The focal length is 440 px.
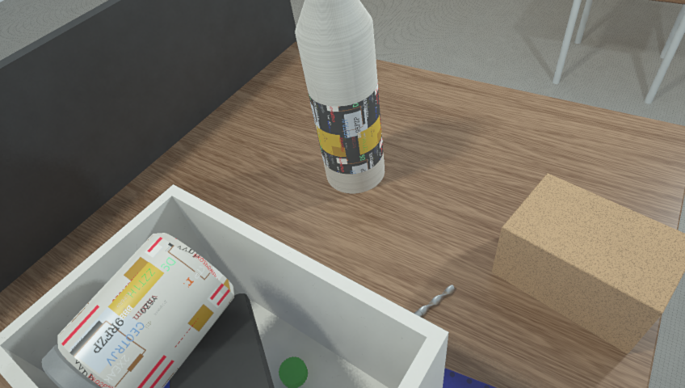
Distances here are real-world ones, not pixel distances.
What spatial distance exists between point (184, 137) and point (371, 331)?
553 mm

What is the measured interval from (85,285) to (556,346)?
0.461 metres

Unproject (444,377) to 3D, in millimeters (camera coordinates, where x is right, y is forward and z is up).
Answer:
(104, 454, -187)

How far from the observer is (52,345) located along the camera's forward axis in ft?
1.270

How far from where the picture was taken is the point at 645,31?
2.263 m

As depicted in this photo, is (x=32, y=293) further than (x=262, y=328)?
Yes

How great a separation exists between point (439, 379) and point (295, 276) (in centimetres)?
14.4

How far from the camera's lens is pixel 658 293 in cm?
39.4

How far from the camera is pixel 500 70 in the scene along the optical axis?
2.199 metres

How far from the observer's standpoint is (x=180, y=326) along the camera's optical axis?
1.102 ft

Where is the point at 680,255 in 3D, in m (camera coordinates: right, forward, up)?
(0.316, 0.415, -0.058)

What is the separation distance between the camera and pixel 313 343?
1.616ft

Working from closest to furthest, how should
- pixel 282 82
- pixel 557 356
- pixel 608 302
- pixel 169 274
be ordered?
1. pixel 169 274
2. pixel 608 302
3. pixel 557 356
4. pixel 282 82

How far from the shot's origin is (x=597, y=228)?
0.447m

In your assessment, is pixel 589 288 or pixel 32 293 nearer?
pixel 589 288

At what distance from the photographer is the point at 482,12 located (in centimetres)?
260.3

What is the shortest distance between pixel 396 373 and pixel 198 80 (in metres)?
0.593
